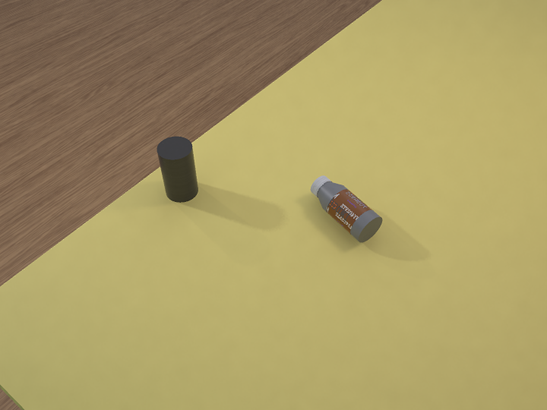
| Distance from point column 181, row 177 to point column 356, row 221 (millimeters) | 239 |
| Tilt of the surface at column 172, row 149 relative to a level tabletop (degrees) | 0 |
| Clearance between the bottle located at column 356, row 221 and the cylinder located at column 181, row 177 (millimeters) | 160 |
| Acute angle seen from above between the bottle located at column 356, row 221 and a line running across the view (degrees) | 53 |
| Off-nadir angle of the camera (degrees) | 42 |
